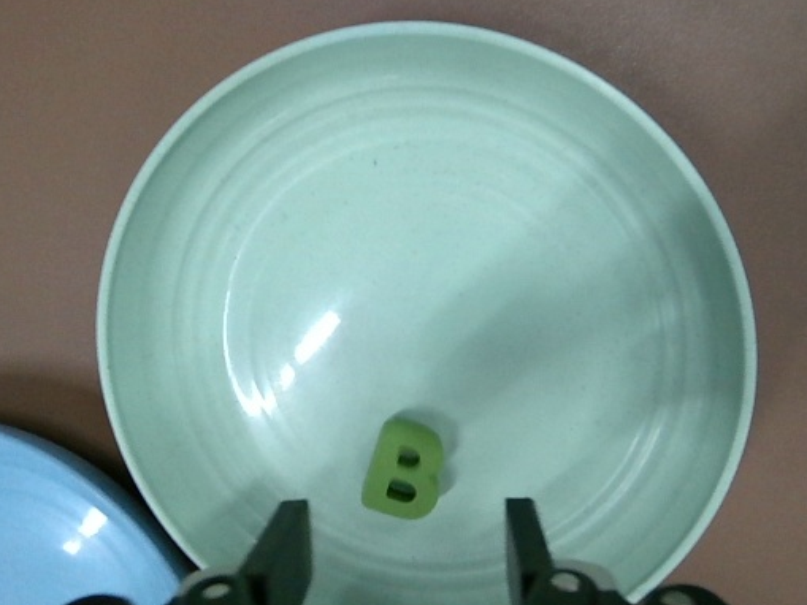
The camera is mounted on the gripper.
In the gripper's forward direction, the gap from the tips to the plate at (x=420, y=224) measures 4 centimeters.
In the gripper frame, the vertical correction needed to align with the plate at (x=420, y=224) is 8 centimeters up.
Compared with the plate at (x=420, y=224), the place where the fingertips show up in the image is lower.
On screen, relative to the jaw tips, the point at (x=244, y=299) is higher.
